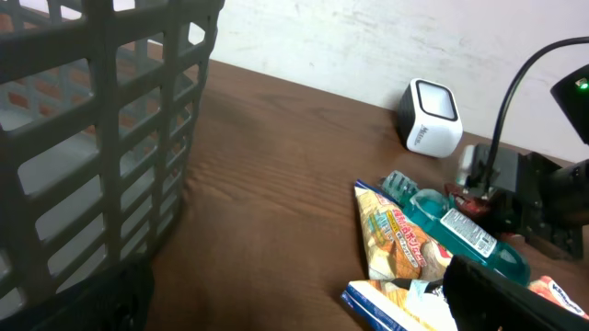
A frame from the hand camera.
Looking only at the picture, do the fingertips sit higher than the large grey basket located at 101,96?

no

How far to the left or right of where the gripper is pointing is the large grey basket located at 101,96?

left: 6.1 centimeters

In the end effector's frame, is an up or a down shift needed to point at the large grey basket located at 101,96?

up

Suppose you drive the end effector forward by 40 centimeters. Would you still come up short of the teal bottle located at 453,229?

no

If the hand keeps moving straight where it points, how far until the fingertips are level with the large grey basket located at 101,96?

2.4 centimeters

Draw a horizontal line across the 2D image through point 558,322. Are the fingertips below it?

no

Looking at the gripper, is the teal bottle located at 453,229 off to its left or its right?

right

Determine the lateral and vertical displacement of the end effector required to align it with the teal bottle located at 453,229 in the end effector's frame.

right: 16.8 centimeters, then down: 12.9 centimeters

